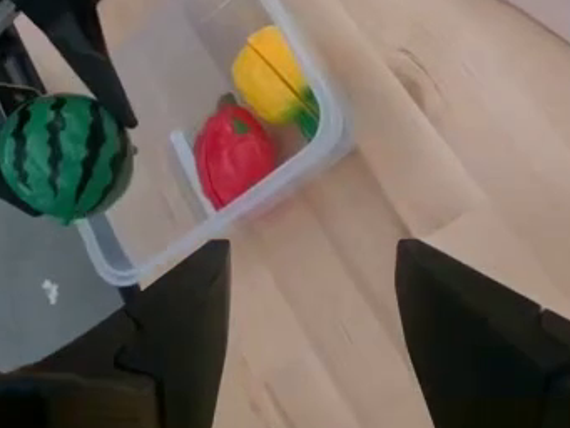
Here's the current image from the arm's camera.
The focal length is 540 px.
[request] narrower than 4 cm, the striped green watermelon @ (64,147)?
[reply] Nope
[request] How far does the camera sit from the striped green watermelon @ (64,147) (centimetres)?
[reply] 23.4 cm
